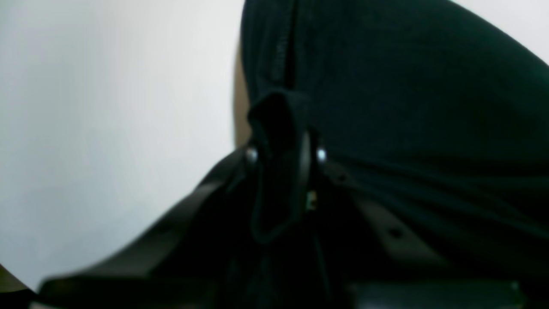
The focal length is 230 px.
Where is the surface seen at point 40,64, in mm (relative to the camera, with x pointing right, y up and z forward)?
(-121, 47, 116)

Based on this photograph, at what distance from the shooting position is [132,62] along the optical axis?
0.392 ft

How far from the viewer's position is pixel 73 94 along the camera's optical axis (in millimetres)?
118

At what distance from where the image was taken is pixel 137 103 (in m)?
0.121

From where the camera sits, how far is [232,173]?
0.299ft

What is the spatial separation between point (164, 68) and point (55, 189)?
0.085 m

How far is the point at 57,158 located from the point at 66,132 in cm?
1.4

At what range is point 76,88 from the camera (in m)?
0.118

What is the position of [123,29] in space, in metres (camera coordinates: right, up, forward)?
(-0.080, 0.065, 0.118)

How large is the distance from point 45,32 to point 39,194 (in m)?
0.083

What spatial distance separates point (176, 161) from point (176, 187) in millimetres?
14

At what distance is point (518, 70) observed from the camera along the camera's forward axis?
0.455ft

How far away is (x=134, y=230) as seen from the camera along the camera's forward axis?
0.122m

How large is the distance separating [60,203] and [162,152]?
60 millimetres

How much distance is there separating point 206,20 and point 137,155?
7.9 cm

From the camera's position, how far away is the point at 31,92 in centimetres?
11.6

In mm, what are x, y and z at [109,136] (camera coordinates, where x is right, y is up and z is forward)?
(-89, 11, 121)

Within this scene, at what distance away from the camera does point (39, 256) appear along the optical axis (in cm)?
12.1
